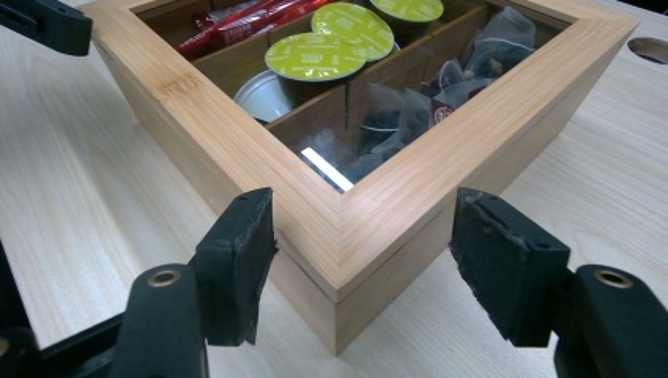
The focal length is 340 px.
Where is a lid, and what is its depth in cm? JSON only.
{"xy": [309, 57], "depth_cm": 17.4}
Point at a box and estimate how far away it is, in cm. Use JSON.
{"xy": [364, 235], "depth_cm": 10.6}
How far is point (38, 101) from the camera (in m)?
0.28
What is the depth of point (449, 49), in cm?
21.8
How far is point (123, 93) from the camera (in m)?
0.27
